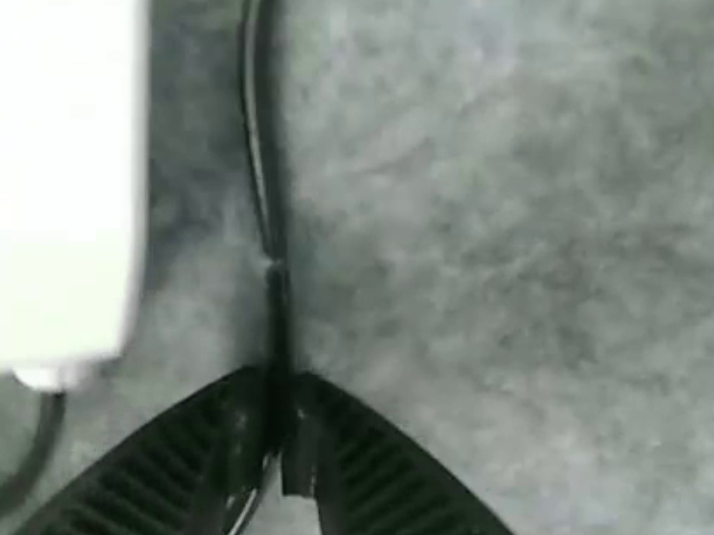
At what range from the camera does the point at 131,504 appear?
93 mm

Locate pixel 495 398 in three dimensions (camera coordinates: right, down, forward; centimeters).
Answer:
(2.1, 2.0, 12.0)

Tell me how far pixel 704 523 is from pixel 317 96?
93 millimetres

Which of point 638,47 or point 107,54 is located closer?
point 107,54

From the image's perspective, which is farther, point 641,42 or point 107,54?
point 641,42

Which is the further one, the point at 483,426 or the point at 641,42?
the point at 483,426

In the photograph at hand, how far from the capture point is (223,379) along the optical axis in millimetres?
115

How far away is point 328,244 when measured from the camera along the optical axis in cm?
10.9

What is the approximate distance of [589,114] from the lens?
102mm

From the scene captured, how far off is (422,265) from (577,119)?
2.8 cm

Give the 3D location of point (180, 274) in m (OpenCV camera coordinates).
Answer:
(-0.025, 0.001, 0.110)

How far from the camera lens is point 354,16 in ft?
0.315

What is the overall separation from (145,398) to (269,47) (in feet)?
0.183

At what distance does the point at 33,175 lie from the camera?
0.077m

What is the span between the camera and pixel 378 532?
0.093 meters

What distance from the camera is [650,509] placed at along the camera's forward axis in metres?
0.129

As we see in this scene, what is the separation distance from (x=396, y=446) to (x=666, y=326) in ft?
0.142

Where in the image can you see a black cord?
(267, 114)
